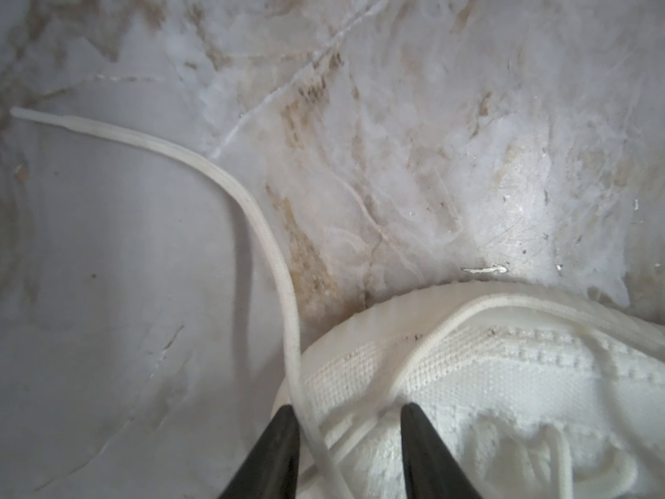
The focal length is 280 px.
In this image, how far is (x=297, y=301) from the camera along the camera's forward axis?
4.51 inches

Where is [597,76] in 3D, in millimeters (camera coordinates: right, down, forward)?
(103, -63, 104)

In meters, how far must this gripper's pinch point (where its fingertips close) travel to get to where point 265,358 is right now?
0.043

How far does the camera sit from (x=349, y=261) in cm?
11.3

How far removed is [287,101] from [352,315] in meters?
0.081

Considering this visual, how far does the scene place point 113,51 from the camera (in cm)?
10.5

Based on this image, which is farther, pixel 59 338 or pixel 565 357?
pixel 59 338

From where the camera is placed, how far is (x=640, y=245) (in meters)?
0.111

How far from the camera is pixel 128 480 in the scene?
0.124 metres

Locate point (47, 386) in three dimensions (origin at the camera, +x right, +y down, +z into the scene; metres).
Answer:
(-0.115, 0.052, 0.119)

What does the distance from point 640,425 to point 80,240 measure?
0.211 metres

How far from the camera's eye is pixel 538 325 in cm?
9.3

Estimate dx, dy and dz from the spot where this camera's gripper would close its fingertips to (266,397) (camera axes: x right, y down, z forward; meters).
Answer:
(-0.034, 0.005, 0.026)

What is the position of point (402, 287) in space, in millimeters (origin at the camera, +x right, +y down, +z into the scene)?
(29, 15, 114)

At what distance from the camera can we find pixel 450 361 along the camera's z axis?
0.093 m

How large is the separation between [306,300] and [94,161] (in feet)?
0.298

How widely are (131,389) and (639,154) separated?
22.7 centimetres

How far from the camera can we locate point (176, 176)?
109mm

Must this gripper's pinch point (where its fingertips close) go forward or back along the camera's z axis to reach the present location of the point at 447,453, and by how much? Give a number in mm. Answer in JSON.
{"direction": "back", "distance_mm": 26}

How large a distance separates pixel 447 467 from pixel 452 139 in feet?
0.331

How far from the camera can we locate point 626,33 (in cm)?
10.3

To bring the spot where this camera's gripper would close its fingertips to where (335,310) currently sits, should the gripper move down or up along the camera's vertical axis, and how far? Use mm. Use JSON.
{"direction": "up", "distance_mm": 30}

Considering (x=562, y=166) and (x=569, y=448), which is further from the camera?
(x=562, y=166)

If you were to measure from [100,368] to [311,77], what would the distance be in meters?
0.136

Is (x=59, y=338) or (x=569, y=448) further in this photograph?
(x=59, y=338)
